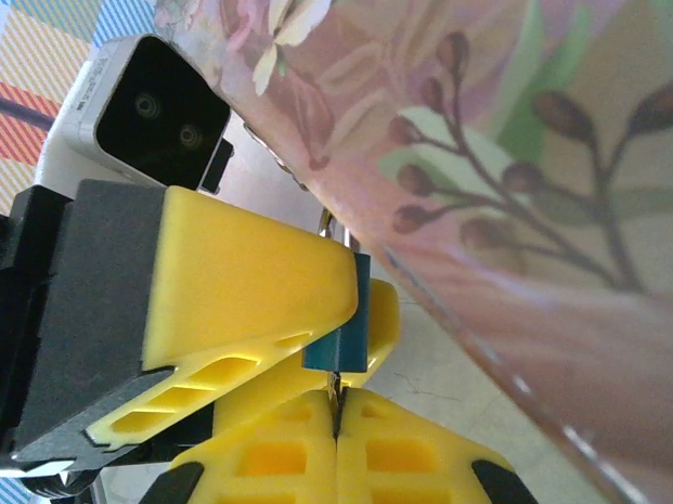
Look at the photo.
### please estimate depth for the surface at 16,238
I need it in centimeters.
10.1 cm, roughly.

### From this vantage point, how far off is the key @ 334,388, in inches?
Approximately 3.4 in.

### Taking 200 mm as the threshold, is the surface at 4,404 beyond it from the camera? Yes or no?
No

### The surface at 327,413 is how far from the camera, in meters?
It's roughly 0.078 m from the lens.

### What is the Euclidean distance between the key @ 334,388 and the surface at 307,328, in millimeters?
17 mm or so.

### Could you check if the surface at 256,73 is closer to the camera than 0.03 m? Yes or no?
No

